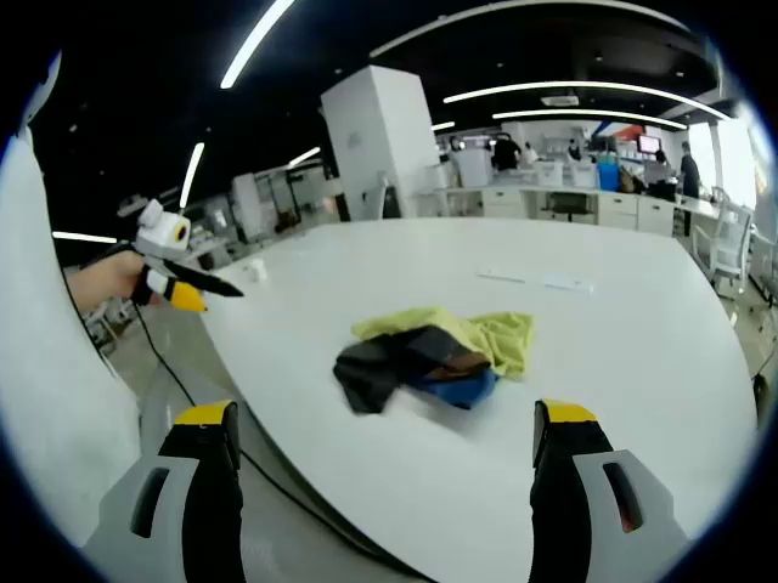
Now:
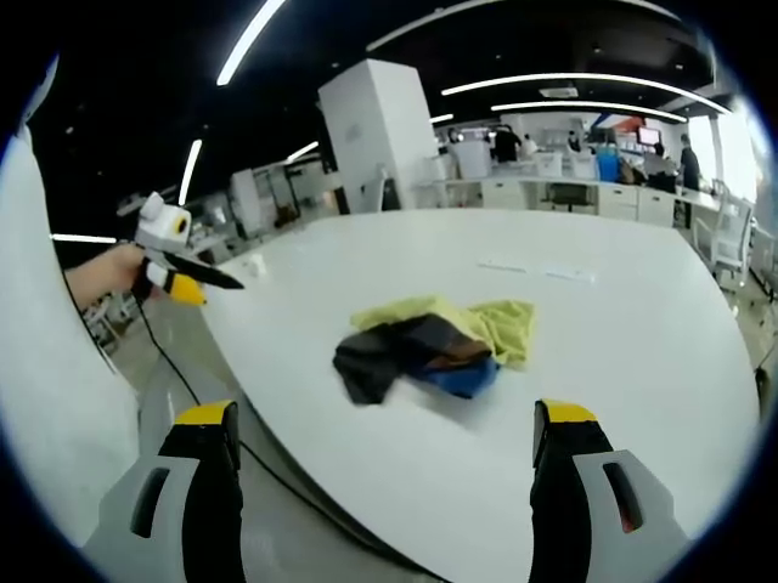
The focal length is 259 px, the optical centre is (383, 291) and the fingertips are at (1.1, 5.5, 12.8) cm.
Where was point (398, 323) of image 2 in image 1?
[398, 334]
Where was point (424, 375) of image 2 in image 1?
[424, 386]
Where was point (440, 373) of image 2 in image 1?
[439, 384]
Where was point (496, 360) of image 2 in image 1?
[495, 371]
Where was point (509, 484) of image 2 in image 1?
[508, 490]
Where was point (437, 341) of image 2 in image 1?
[436, 353]
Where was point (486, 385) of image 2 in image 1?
[485, 396]
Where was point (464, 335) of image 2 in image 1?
[464, 347]
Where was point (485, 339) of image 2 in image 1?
[484, 350]
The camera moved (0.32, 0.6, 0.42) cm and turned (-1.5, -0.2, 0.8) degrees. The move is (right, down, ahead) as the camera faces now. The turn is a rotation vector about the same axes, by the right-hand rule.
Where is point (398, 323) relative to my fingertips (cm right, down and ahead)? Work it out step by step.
Same point in image 1: (398, 334)
Lens distortion: small
With the camera's turn undone = (398, 334) rotated by (1.5, 0.2, -0.8) degrees = (399, 327)
Parallax in y = 327 − 323 = 4 px, too small to triangulate
Depth ≈ 39.4 cm
Right of the camera = (x − centre x) × depth / focal length = (398 − 383) × 39.4 / 259 = 2.3 cm
Down from the camera = (y − centre y) × depth / focal length = (323 − 291) × 39.4 / 259 = 4.9 cm
Offset = (right, down, depth) − fingertips = (2.3, 4.9, 39.4) − (1.1, 5.5, 12.8) = (1.2, -0.6, 26.6) cm
Between the fingers? no
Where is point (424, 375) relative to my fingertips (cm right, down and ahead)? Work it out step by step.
Same point in image 1: (424, 386)
Lens distortion: small
With the camera's turn undone = (424, 386) rotated by (1.5, 0.2, -0.8) degrees = (426, 378)
Parallax in y = 378 − 375 = 3 px, too small to triangulate
Depth ≈ 30.5 cm
Right of the camera ≈ 5.1 cm
Down from the camera ≈ 10.4 cm
Offset = (right, down, depth) − fingertips = (5.1, 10.4, 30.5) − (1.1, 5.5, 12.8) = (4.0, 4.9, 17.7) cm
Between the fingers? no
